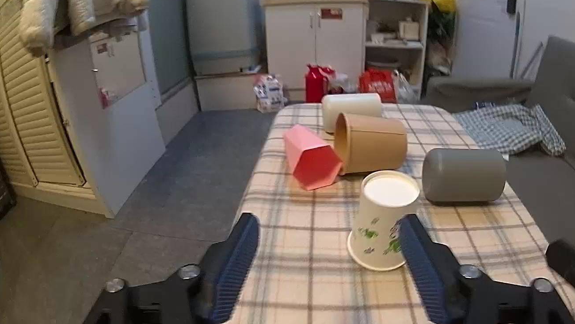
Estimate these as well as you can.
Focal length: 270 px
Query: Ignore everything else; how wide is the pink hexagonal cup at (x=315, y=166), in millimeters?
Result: 60 mm or so.
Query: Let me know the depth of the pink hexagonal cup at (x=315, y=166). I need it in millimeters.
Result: Depth: 353 mm.
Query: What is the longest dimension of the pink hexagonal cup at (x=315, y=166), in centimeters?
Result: It comes to about 10.3 cm.
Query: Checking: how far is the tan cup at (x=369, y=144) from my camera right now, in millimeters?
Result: Roughly 353 mm.
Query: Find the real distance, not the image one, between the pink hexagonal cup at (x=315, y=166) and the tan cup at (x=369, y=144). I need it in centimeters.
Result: About 7.6 cm apart.
